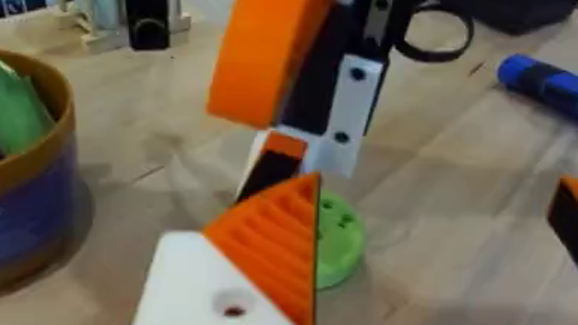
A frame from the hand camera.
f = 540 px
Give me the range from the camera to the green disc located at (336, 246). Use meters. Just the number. 0.364
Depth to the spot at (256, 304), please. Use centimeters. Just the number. 10.4
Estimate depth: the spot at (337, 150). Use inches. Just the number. 11.5
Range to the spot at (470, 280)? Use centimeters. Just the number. 37.7
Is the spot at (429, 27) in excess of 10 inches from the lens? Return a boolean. true
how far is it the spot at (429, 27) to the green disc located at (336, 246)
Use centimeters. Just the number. 46.6
